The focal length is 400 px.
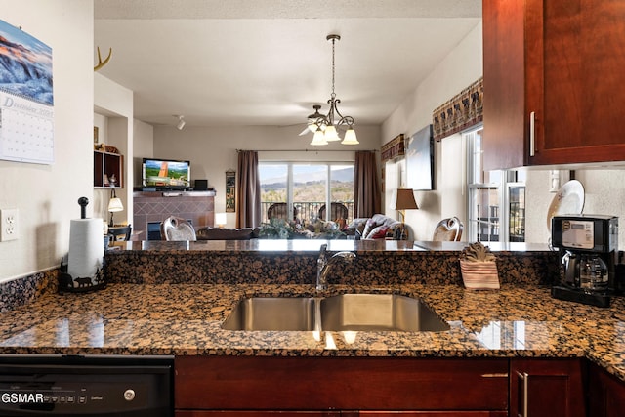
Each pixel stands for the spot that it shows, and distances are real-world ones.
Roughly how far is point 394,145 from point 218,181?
380 cm

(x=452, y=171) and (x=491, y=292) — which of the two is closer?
(x=491, y=292)

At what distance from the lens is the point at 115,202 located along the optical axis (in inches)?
211

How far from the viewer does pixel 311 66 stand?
4.51 meters

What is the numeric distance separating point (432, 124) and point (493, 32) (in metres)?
3.23

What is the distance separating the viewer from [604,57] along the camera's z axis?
1164 mm

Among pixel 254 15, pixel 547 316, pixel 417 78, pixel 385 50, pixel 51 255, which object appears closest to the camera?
pixel 547 316

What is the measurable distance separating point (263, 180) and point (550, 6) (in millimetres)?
7413

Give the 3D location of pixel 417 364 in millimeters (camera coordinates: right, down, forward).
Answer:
(249, 370, 949)

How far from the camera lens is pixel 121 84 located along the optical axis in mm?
5332

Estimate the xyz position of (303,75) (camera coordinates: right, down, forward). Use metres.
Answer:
(-0.11, -1.61, 4.85)

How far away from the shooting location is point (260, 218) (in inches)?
328

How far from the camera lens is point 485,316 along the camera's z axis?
1.17 metres

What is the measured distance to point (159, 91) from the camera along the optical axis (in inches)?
221

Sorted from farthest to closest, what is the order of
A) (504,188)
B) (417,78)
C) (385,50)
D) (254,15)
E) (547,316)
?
(417,78) > (385,50) > (504,188) > (254,15) > (547,316)

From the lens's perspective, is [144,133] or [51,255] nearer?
[51,255]

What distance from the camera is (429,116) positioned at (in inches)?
188

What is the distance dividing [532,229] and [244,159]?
6310mm

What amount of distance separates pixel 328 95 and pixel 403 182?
184cm

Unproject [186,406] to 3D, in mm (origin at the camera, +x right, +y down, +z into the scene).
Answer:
(-305, 478, 967)

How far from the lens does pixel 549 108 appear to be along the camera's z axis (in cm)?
121

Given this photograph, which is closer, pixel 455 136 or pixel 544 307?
pixel 544 307

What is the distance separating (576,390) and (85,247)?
1.53 meters
